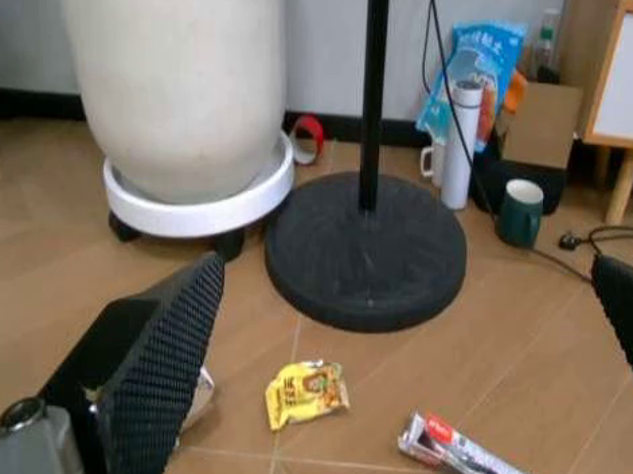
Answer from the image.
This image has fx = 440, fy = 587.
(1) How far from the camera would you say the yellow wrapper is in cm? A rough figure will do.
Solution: 68
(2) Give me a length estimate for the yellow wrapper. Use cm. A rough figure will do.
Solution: 12
